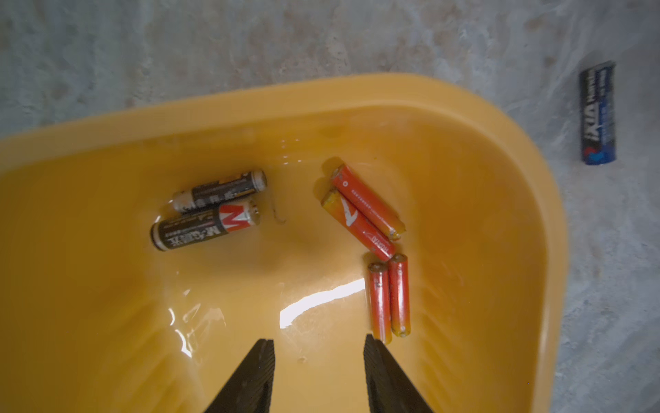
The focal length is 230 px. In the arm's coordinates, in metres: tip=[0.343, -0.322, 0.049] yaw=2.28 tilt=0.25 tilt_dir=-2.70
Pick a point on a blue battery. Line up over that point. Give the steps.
Blue battery: pixel (596, 78)
Spot straight below the gripper: (319, 301)
Offset right in the image ≈ 0.126 m
Offset up in the image ≈ 0.103 m
Image right, in the arm's axes = (cos(yaw), sin(yaw)) = (cos(2.28), sin(2.28)) = (-0.651, 0.759)
Image up, in the arm's axes = (-sin(yaw), cos(yaw)) = (-0.759, -0.651)
Move = offset right * image right + offset up * image up = 0.126 * (-0.651, 0.759) + 0.103 * (-0.759, -0.651) = (-0.160, 0.029) m
New position = tip + move = (0.343, -0.322) + (-0.160, 0.029) = (0.183, -0.293) m
Length of the move = sqrt((-0.160)^2 + 0.029^2) = 0.163 m
Lined up to begin with (within 0.02 m)? 0.163 >= 0.02, so no
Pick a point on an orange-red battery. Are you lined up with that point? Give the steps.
Orange-red battery: pixel (351, 187)
Spot straight below the gripper: (319, 301)
Offset right in the image ≈ 0.015 m
Offset up in the image ≈ 0.059 m
Image right, in the arm's axes = (cos(yaw), sin(yaw)) = (cos(2.28), sin(2.28)) = (-0.651, 0.759)
Image up, in the arm's axes = (-sin(yaw), cos(yaw)) = (-0.759, -0.651)
Move = offset right * image right + offset up * image up = 0.015 * (-0.651, 0.759) + 0.059 * (-0.759, -0.651) = (-0.055, -0.027) m
New position = tip + move = (0.343, -0.322) + (-0.055, -0.027) = (0.288, -0.349) m
Length of the move = sqrt((-0.055)^2 + (-0.027)^2) = 0.061 m
Lined up (within 0.02 m)? 0.061 >= 0.02, so no
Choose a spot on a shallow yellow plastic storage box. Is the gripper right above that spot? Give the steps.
Shallow yellow plastic storage box: pixel (131, 326)
Spot straight below the gripper: (319, 301)
Offset right in the image ≈ -0.085 m
Offset up in the image ≈ 0.002 m
Image right, in the arm's axes = (cos(yaw), sin(yaw)) = (cos(2.28), sin(2.28)) = (-0.651, 0.759)
Image up, in the arm's axes = (-sin(yaw), cos(yaw)) = (-0.759, -0.651)
Move = offset right * image right + offset up * image up = -0.085 * (-0.651, 0.759) + 0.002 * (-0.759, -0.651) = (0.054, -0.066) m
New position = tip + move = (0.343, -0.322) + (0.054, -0.066) = (0.397, -0.388) m
Length of the move = sqrt(0.054^2 + (-0.066)^2) = 0.085 m
Lined up (within 0.02 m)? 0.085 >= 0.02, so no
